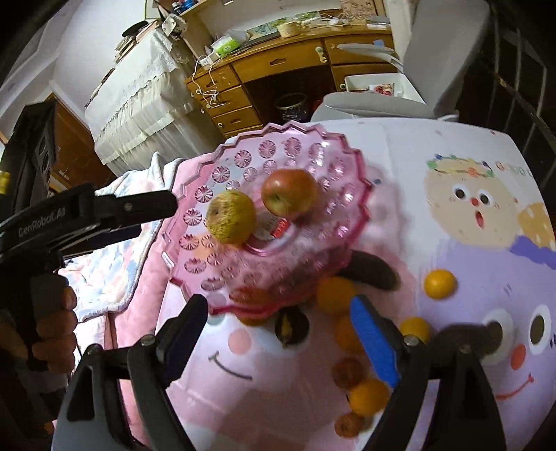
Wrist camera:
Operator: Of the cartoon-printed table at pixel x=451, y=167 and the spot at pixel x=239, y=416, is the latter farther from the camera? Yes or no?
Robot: No
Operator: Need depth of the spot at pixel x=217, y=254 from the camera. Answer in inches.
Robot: 11.2 in
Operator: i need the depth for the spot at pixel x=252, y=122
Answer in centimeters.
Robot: 119.7 cm
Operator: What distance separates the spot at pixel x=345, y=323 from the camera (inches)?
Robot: 7.1 in
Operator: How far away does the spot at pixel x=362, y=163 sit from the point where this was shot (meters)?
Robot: 0.206 m
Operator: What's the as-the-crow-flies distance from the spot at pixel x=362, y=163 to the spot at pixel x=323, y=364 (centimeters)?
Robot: 21.9 cm
